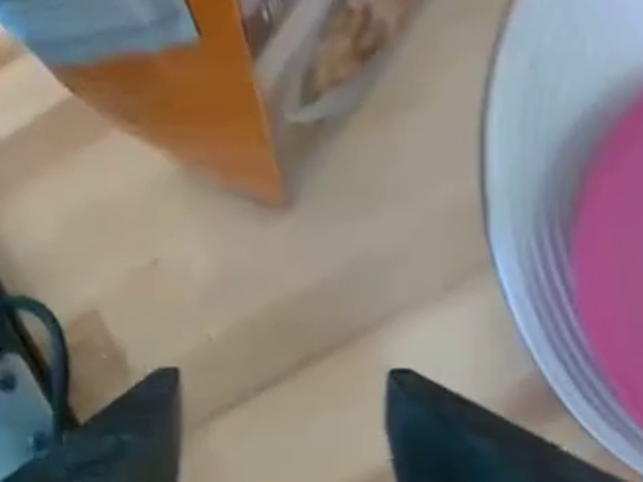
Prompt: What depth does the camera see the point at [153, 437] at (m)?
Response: 0.08 meters.

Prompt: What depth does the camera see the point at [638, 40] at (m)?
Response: 0.31 meters.

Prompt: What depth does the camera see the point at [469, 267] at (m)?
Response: 0.30 meters.

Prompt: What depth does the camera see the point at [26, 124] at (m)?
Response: 0.29 meters.

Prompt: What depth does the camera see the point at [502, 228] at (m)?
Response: 0.30 meters.

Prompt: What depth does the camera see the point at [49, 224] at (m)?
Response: 0.29 meters.

